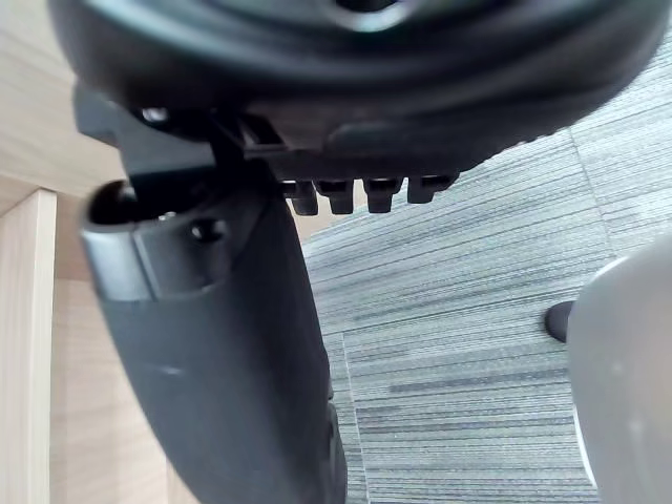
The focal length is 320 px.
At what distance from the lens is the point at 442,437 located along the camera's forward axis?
542mm

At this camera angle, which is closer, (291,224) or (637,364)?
(291,224)

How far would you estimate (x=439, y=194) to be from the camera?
591 millimetres

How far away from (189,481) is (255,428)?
2.2 centimetres

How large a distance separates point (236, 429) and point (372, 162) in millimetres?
59

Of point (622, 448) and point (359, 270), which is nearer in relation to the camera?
point (622, 448)

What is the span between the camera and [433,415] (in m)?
0.553

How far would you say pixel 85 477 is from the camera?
57.2 cm

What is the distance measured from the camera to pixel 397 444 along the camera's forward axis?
57.1cm

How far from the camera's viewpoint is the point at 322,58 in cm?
4.0

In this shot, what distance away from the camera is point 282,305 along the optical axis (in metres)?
0.064

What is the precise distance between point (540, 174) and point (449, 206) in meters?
0.149

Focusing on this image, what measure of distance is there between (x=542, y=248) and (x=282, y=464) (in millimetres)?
561

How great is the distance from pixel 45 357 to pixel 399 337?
49.5 cm

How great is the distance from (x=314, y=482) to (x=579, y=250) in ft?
1.849

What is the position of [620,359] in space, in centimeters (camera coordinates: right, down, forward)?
(19.5, 7.3, 22.1)

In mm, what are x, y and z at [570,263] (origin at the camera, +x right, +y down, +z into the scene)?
(357, 11, 496)

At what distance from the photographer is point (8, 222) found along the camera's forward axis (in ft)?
1.080

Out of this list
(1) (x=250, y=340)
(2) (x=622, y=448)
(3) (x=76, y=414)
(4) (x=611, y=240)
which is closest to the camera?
(1) (x=250, y=340)

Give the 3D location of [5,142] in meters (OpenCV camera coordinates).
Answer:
(-0.291, -0.098, 0.266)

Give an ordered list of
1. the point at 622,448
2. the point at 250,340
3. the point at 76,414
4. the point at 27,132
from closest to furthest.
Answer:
the point at 250,340 → the point at 622,448 → the point at 27,132 → the point at 76,414

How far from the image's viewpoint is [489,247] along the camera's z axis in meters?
0.547

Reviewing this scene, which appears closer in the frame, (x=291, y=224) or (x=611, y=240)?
(x=291, y=224)
